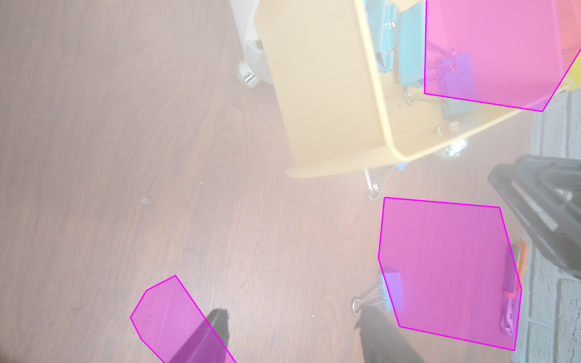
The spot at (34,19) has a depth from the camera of 16.5 centimetres.
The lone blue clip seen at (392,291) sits 31.1 centimetres from the camera.
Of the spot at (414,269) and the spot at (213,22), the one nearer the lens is the spot at (213,22).
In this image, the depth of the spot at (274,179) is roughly 24.7 centimetres.
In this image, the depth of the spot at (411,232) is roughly 35.2 centimetres.
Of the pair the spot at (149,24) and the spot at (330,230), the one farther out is the spot at (330,230).
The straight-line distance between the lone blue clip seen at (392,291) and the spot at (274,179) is 22.5 centimetres.
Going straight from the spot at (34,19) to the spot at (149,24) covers 6.9 centimetres.
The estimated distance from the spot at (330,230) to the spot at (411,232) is 15.9 centimetres.
